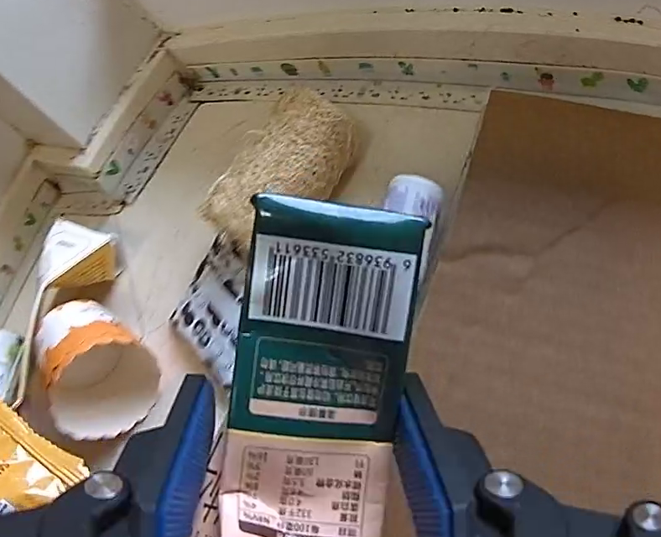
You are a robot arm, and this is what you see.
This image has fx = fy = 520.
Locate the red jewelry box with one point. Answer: I'd need a view that shows the red jewelry box, and this one doesn't.
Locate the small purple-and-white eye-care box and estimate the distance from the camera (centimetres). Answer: I can't tell, because I don't see any small purple-and-white eye-care box.
